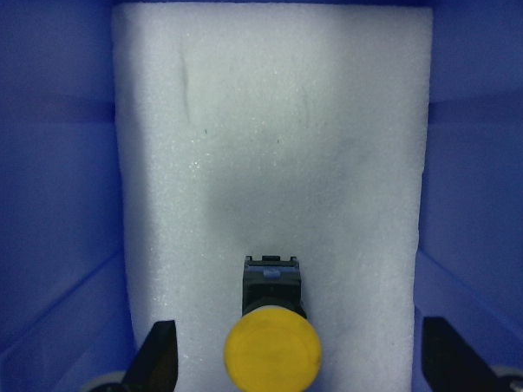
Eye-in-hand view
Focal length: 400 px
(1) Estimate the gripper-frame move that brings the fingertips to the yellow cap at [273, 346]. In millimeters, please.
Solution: 9 millimetres left / 4 millimetres down / 6 millimetres back
